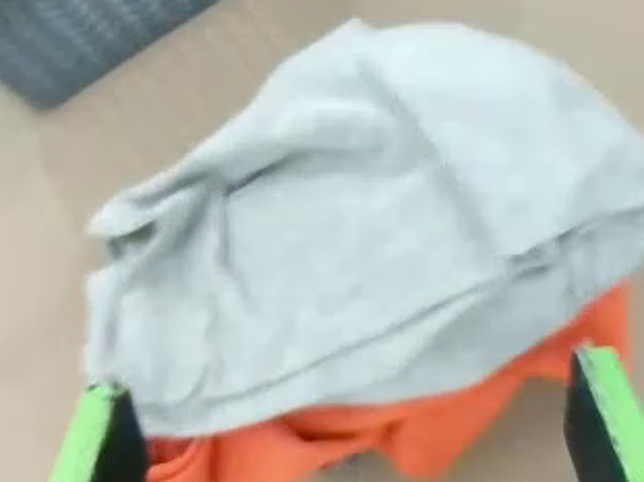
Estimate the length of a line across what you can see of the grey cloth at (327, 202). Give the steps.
Real size ≈ 16.8 cm
Opposite edges: (251, 103), (467, 385)
Size in the image = √((467 − 251)² + (385 − 103)²) = 355 px
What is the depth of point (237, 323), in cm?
34.1
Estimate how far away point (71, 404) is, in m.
0.42
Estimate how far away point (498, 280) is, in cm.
30.3
